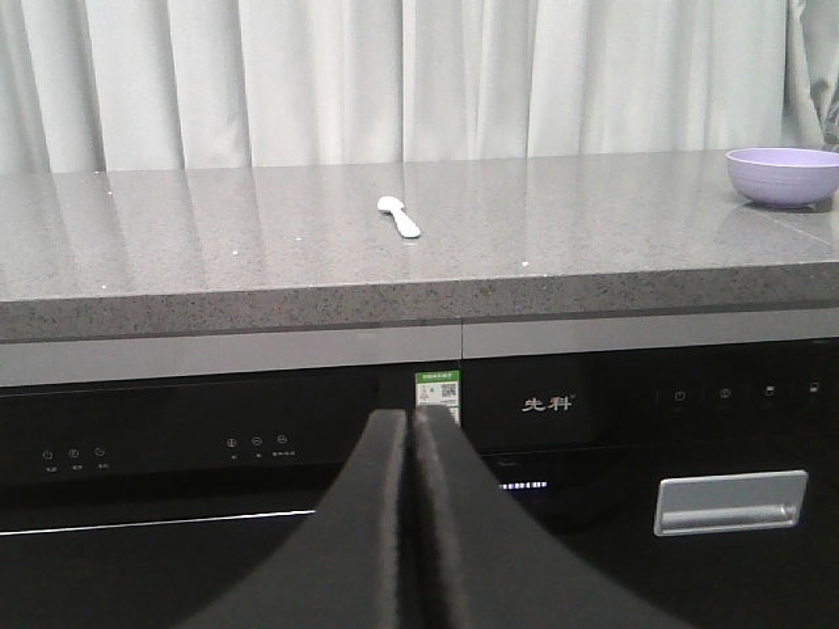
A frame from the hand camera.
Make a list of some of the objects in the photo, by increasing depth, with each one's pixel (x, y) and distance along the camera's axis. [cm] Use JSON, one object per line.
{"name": "purple bowl", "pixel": [770, 177], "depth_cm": 75.3}
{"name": "white spoon", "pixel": [391, 205], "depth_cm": 82.7}
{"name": "white curtain", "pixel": [85, 84], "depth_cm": 115.4}

